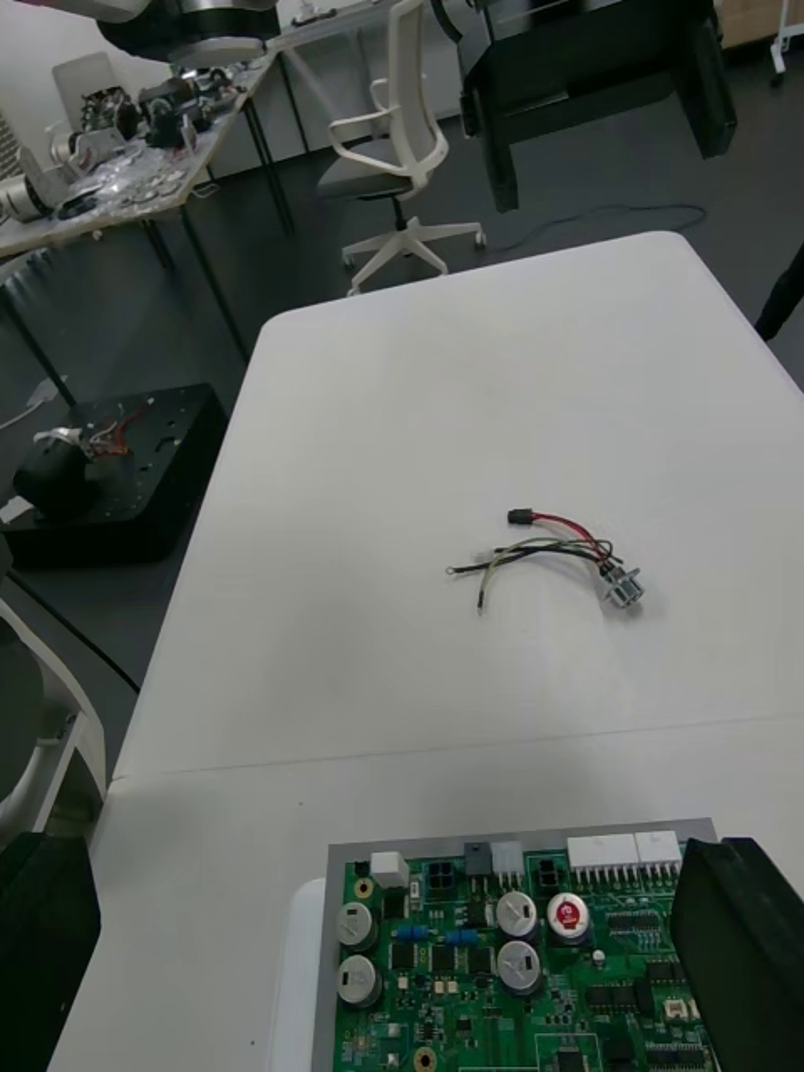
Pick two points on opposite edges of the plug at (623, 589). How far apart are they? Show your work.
Physical size ≈ 3.9 cm
Opposite edges: (618, 566), (627, 607)
Apparent size = sqrt((627 - 618)^2 + (607 - 566)^2) = 42 px
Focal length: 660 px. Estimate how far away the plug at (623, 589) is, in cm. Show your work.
Depth = focal length * physical size / apparent size = 660 * 3.9 / 42 = 61.3 cm
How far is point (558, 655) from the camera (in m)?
0.571
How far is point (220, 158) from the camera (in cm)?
434.4
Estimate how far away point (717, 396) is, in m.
0.760
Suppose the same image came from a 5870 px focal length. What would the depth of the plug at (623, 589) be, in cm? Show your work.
Depth = focal length * physical size / apparent size = 5870 * 3.9 / 42 = 545.1 cm
